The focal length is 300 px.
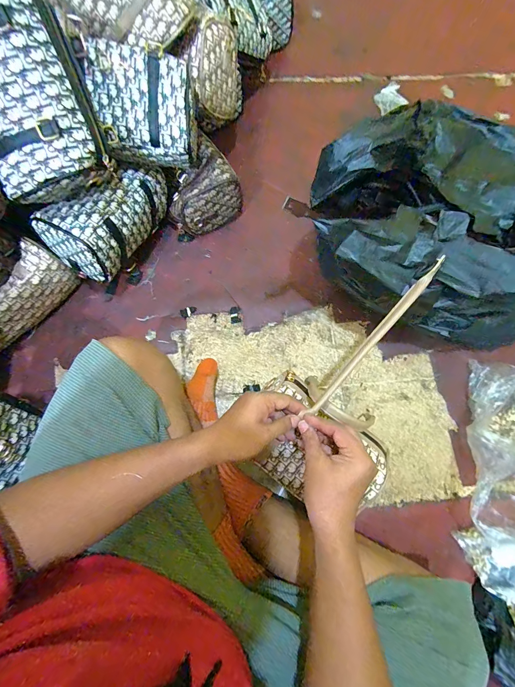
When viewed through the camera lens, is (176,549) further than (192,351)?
No

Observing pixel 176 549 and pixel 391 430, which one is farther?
pixel 391 430

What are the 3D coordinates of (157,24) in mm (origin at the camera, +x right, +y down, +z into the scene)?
(-156, -499, 474)

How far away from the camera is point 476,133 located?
557 millimetres

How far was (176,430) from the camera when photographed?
41.4cm

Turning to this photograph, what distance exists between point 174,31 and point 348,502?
28.30 inches

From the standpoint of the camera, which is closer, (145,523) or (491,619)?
(145,523)

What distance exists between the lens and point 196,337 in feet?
2.06

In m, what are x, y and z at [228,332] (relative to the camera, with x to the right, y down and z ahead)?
(-0.061, -0.023, 0.632)

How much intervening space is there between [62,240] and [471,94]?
1153 millimetres

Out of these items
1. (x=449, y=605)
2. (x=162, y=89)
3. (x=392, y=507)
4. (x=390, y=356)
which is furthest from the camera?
(x=390, y=356)

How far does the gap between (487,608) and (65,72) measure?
1.00 m

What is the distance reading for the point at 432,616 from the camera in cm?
35.5

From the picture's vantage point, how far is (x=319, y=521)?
32.7 cm

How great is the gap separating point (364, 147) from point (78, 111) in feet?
1.21

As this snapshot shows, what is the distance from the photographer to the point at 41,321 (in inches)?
24.42

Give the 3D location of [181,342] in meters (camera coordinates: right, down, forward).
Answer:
(-0.157, -0.003, 0.625)

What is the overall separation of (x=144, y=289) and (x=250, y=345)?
0.842 feet

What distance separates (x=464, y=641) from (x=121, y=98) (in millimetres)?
858

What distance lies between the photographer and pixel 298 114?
33.91 inches

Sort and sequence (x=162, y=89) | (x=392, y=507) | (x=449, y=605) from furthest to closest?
(x=392, y=507), (x=162, y=89), (x=449, y=605)

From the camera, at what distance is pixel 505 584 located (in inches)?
19.88

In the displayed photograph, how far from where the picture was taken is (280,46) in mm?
830
